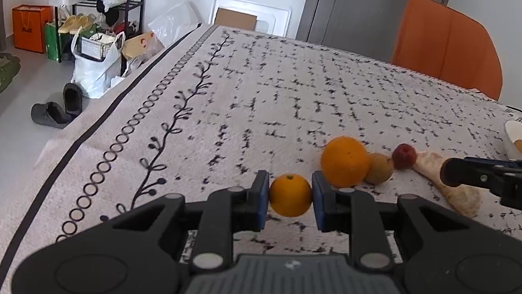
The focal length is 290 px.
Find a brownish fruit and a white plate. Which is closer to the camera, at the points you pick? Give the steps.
Brownish fruit: at (381, 169), depth: about 22.3 cm
White plate: at (517, 129), depth: about 35.7 cm
Compare the depths: 22.3 < 35.7
Closer to the camera: brownish fruit
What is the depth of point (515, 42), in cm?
100.7
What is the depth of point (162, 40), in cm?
145.2
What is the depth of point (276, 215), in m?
0.181
